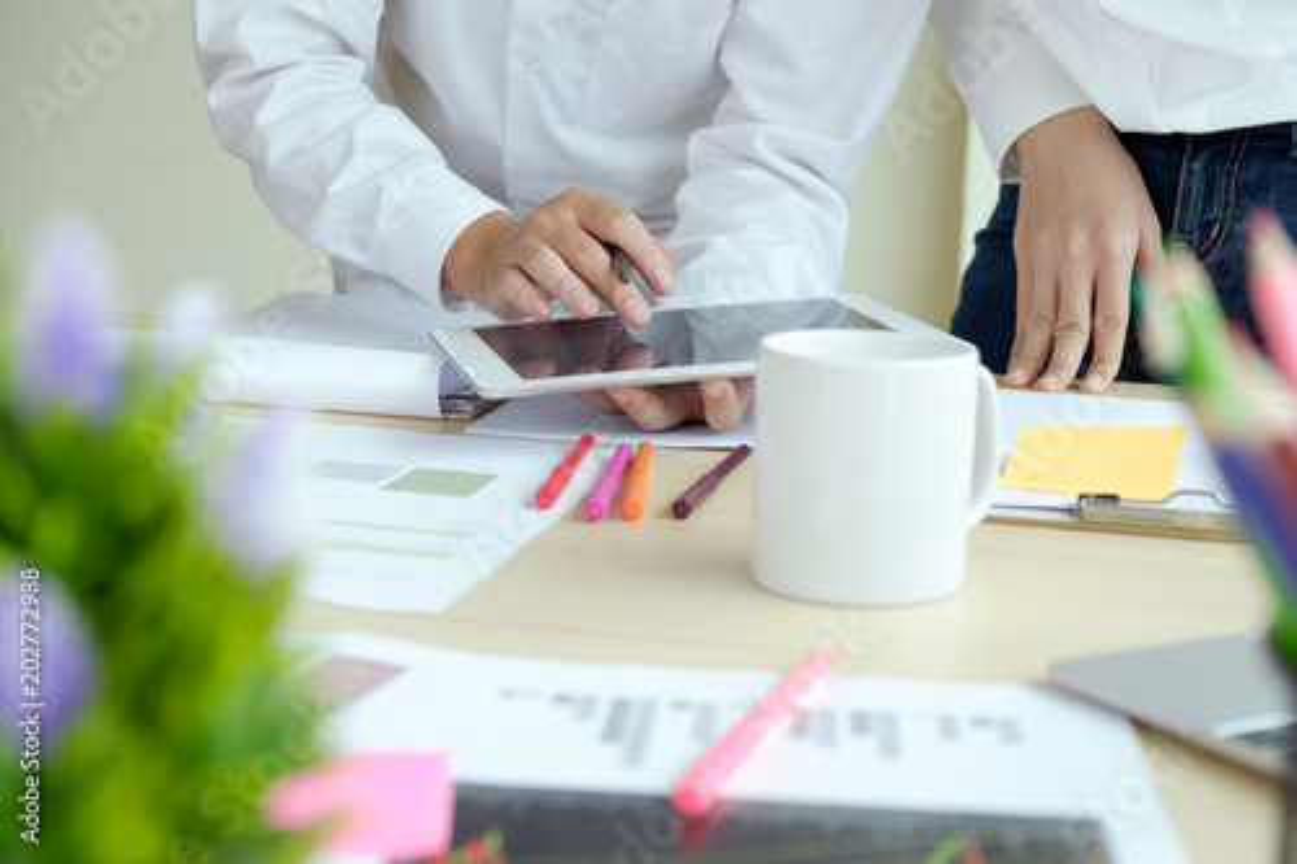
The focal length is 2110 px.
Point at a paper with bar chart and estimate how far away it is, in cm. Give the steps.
Location: (789, 790)
Endpoints: (338, 720), (1163, 813)
Span in the image = √((1163 − 338)² + (813 − 720)²) = 830 px
True span ≈ 25.3 cm
Distance = focal length × true span / span in the image = 2110 × 25.3 / 830 = 64.3 cm
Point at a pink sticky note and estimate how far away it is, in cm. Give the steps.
Location: (372, 803)
Endpoints: (265, 803), (452, 805)
Span in the image = √((452 − 265)² + (805 − 803)²) = 187 px
True span ≈ 5.2 cm
Distance = focal length × true span / span in the image = 2110 × 5.2 / 187 = 58.7 cm
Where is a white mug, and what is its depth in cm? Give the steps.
Location: (870, 465)
Endpoints: (844, 603), (893, 333)
Span in the image = √((893 − 844)² + (603 − 333)²) = 274 px
True span ≈ 9.8 cm
Distance = focal length × true span / span in the image = 2110 × 9.8 / 274 = 75.5 cm
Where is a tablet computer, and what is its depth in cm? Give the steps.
Location: (649, 346)
Endpoints: (452, 361), (950, 336)
Span in the image = √((950 − 452)² + (361 − 336)²) = 499 px
True span ≈ 23.4 cm
Distance = focal length × true span / span in the image = 2110 × 23.4 / 499 = 98.9 cm
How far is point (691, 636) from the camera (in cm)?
73.0
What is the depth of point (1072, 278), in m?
1.140
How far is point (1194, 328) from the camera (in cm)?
48.3
